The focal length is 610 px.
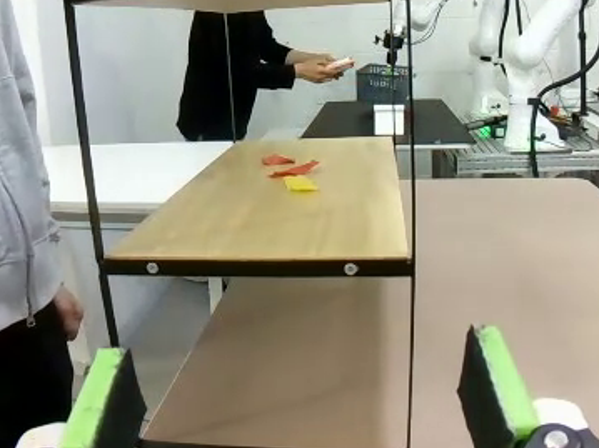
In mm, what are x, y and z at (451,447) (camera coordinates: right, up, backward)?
(113, -165, -419)

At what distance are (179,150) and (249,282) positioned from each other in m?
0.89

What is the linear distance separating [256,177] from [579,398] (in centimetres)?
34.8

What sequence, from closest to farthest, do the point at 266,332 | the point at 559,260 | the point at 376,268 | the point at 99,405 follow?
the point at 99,405
the point at 376,268
the point at 266,332
the point at 559,260

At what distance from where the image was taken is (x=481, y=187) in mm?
1066

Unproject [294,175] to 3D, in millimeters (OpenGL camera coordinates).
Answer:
(-4, 44, -555)

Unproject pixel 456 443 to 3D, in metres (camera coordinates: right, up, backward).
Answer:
(0.118, -0.164, -0.423)

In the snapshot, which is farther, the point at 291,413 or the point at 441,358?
the point at 441,358

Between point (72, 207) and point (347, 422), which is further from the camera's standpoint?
point (72, 207)

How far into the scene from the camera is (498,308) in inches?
24.52

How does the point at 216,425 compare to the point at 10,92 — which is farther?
the point at 10,92

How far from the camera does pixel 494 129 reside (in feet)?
7.85

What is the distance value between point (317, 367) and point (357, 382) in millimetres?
44

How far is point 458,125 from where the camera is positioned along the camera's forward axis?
7.421ft

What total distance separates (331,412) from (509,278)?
319 millimetres

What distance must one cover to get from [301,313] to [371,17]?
323.6 centimetres

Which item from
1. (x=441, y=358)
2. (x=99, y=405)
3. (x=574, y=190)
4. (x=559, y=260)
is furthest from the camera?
(x=574, y=190)

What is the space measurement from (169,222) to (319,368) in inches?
8.00

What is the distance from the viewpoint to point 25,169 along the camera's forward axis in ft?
1.98

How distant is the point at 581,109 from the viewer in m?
2.27

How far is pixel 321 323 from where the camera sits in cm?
62.0

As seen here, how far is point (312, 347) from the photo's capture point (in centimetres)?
57.6

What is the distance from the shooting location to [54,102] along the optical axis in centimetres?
196.4
